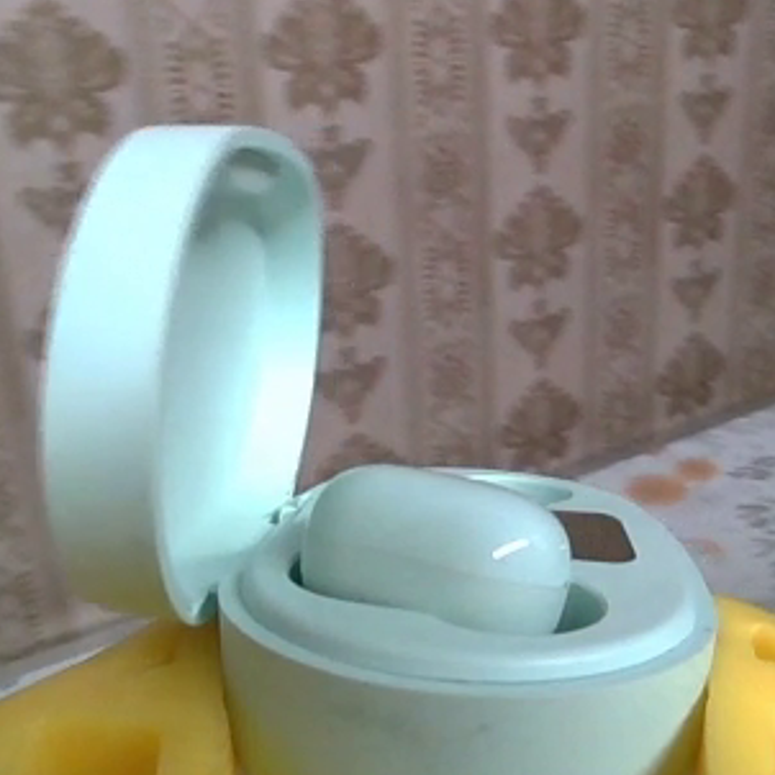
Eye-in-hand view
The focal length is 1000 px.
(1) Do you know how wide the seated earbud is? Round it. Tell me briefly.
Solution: The seated earbud: about 0.01 m.
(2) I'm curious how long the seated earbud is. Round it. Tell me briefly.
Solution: About 0.02 m, I think.
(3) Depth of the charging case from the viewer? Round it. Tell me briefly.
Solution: Roughly 0.06 m from the viewpoint.
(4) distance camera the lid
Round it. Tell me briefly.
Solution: Looks like 0.10 m.
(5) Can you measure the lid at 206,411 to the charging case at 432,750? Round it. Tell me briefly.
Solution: Around 0.05 m, point to point.
